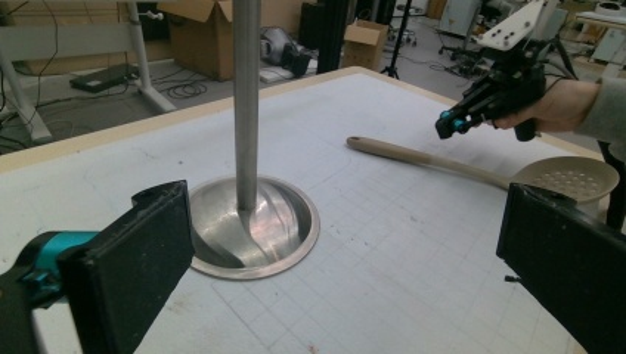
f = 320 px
how about the spoon @ (x=443, y=162), is it farther than 80 cm from the camera
Answer yes or no.
Answer:
No.
When you look at this photo, can you tell me which of the two, the stand @ (x=247, y=111) or pixel (x=538, y=77), is positioned farther away from the camera that took it?
Answer:
Pixel (x=538, y=77).
Determine the distance from the stand @ (x=247, y=111) to pixel (x=136, y=139).
Answer:
25.3 cm.
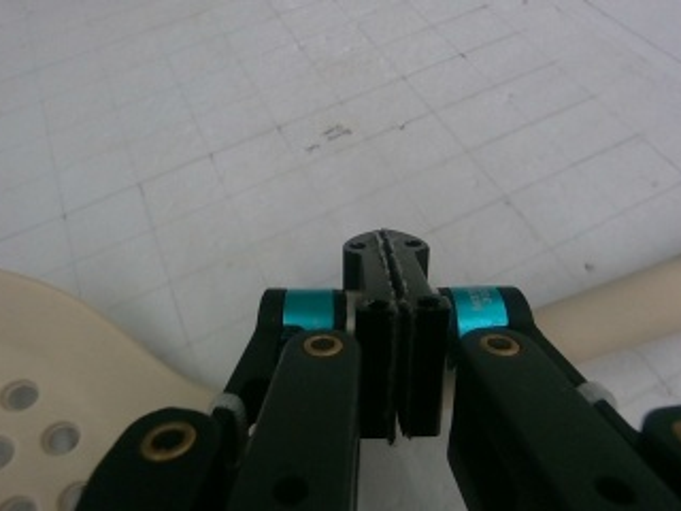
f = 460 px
how about the mat @ (x=330, y=133), is it farther than 21 cm from the camera
Answer yes or no.
Answer:
No.
When you look at this photo, can you tell me which of the two, pixel (x=547, y=309) or pixel (x=475, y=58), is positioned farther away from the camera that took it?
Answer:
Pixel (x=475, y=58).
Determine the distance from the mat @ (x=330, y=133) to pixel (x=313, y=303).
Answer:
8.3 cm.
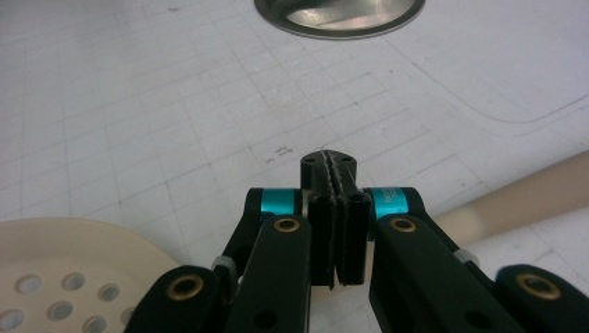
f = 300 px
how about the white mat @ (x=139, y=104), is it farther than 10 cm from the camera
Answer yes or no.
Answer:
Yes.
When you look at this photo, can you tell me which of the two, pixel (x=473, y=244) or pixel (x=18, y=17), is positioned farther away from the camera that took it?
Answer:
Pixel (x=18, y=17).
Determine the distance from the white mat @ (x=139, y=104) to pixel (x=446, y=183).
Answer:
18.7 cm.
